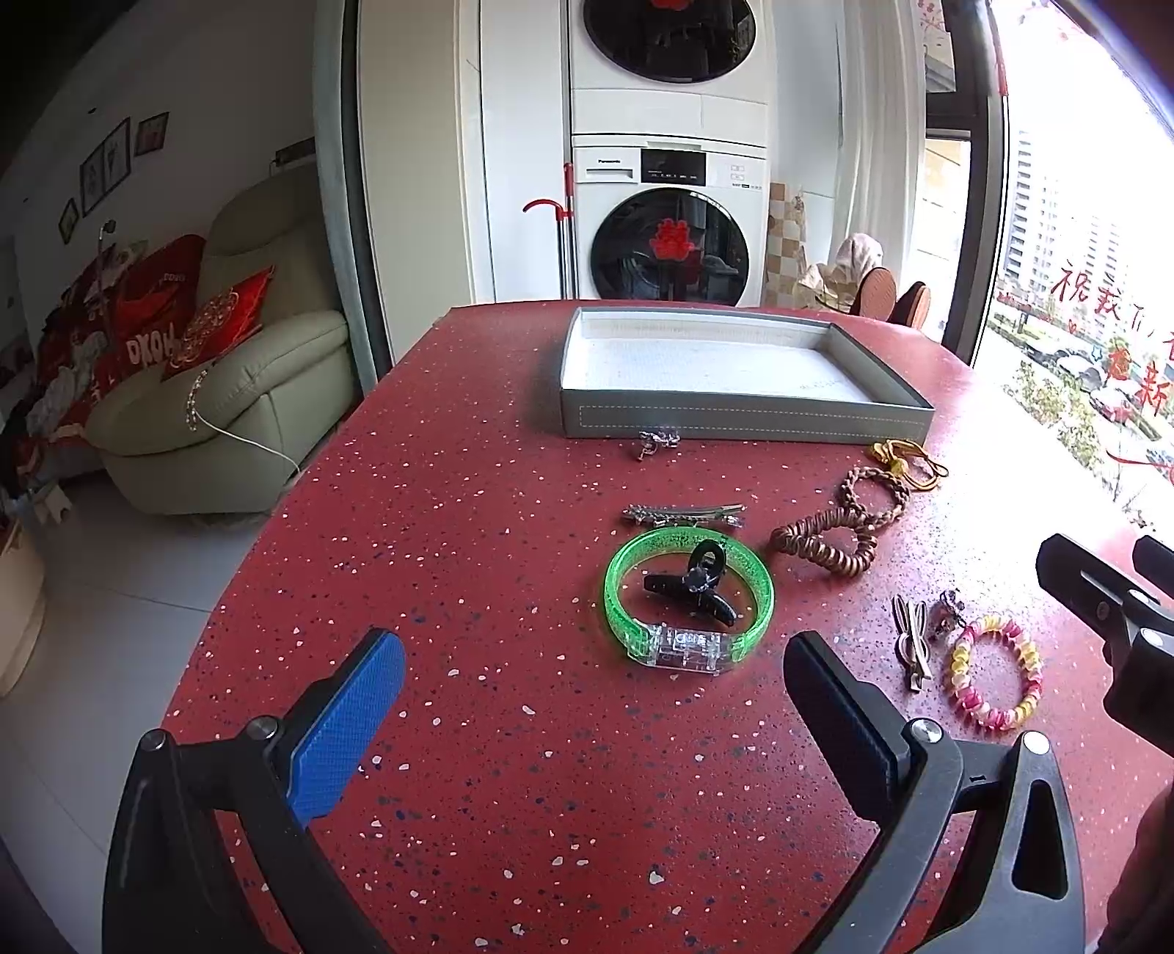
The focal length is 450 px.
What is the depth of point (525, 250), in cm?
124.4
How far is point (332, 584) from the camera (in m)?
0.210
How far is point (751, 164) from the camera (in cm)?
102.7
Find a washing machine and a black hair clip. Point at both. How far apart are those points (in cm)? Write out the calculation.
Washing machine: pixel (670, 220), depth ≈ 115.4 cm
Black hair clip: pixel (695, 588), depth ≈ 18.4 cm
Difference across the image ≈ 90.0 cm
Depth difference = 115.4 - 18.4 = 97.0 cm
Straight-line distance = √(difference across the image² + depth difference²) = √(90.0² + 97.0²) = 132.3 cm
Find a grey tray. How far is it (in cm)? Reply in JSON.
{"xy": [698, 372], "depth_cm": 38.1}
